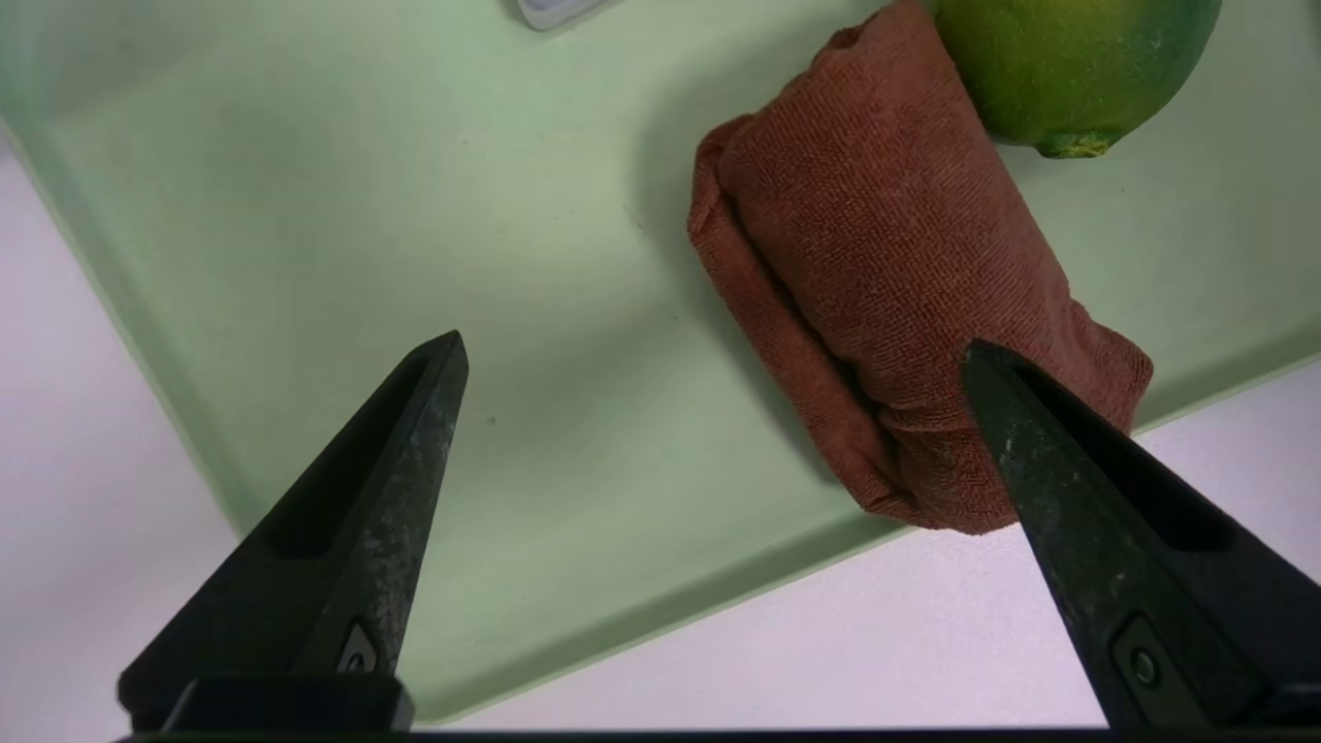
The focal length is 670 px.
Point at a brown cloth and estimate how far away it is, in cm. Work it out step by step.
Position in the image: (888, 300)
Edges: (773, 375), (1029, 211)
Size in pixels = sqrt((1029 - 773)^2 + (375 - 211)^2) = 304 px
Real size: about 7.6 cm
Distance = focal length * real size / size in pixels = 670 * 7.6 / 304 = 16.8 cm
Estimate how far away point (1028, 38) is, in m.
0.15
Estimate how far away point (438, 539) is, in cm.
22.6
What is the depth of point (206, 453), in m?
0.22
